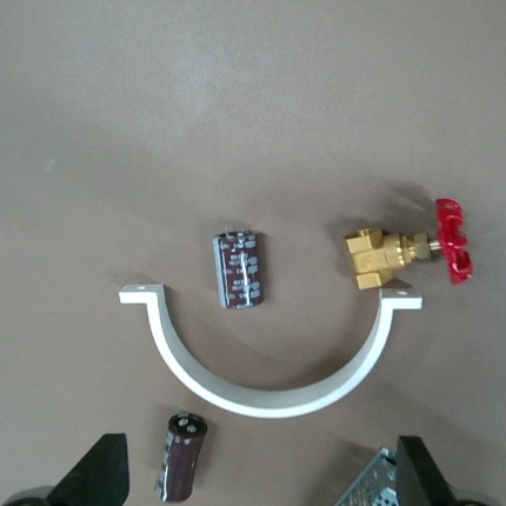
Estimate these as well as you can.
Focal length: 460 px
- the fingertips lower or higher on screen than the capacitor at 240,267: Lower.
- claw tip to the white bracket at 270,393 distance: 6.9 in.
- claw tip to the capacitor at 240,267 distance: 5.7 in.
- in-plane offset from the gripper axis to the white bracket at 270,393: Left 0.2 in; down 1.3 in.
